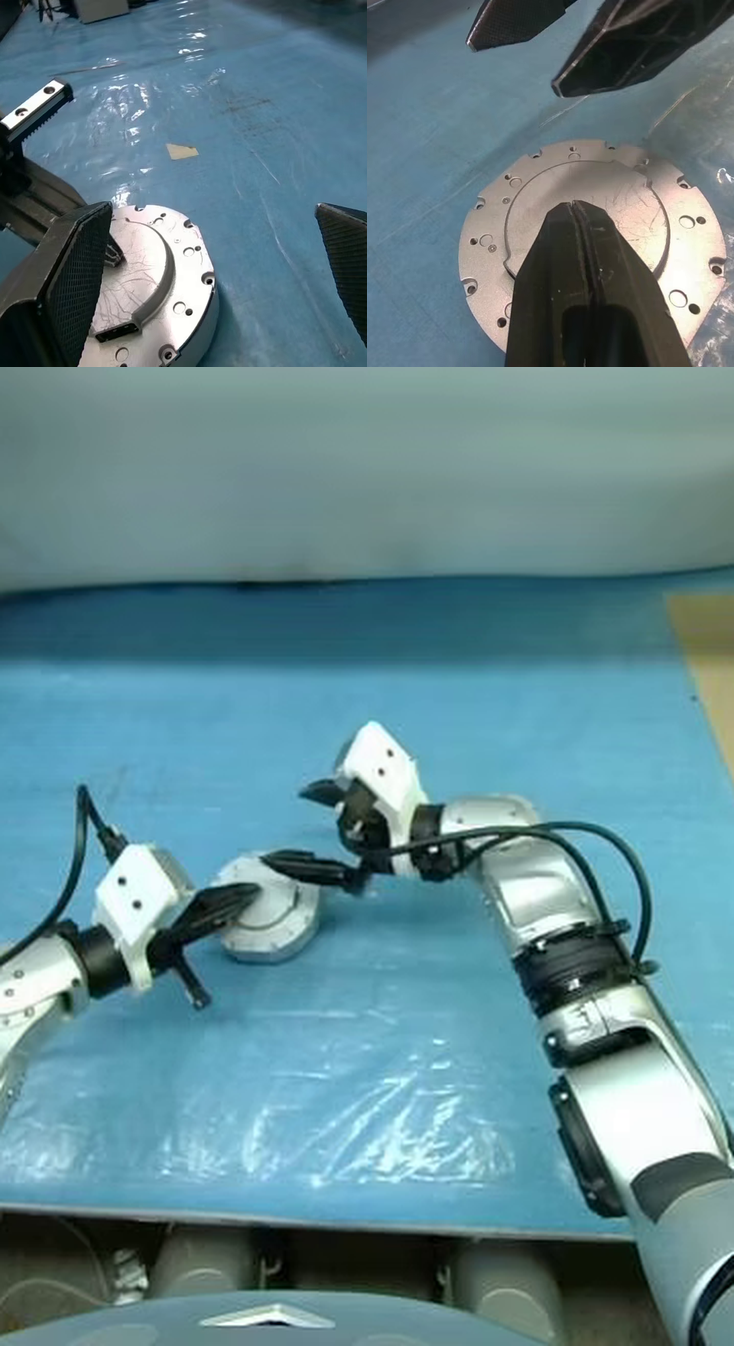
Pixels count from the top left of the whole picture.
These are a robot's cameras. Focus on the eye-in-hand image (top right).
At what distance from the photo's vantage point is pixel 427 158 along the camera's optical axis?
0.20 m

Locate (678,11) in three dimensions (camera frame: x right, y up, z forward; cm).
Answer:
(3.1, 4.1, 7.3)

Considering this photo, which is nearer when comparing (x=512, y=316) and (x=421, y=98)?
(x=512, y=316)

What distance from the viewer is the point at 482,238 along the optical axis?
121 millimetres

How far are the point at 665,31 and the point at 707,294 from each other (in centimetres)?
8.1

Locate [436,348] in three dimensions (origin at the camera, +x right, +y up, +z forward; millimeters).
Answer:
(-48, -69, 123)

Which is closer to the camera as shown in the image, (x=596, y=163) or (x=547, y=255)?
(x=547, y=255)

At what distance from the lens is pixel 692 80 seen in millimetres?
213

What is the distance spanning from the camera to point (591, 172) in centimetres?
13.4

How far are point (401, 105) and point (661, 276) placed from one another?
0.24 meters

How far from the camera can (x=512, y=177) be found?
0.14 metres

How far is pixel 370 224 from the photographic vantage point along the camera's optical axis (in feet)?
0.56

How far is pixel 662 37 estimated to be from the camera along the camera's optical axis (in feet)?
0.26

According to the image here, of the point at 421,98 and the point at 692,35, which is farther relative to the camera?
the point at 421,98

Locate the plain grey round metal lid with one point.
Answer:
(618, 195)

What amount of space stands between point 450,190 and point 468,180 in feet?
0.04

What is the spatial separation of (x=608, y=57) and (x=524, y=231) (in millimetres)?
69

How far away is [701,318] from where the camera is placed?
0.312 feet
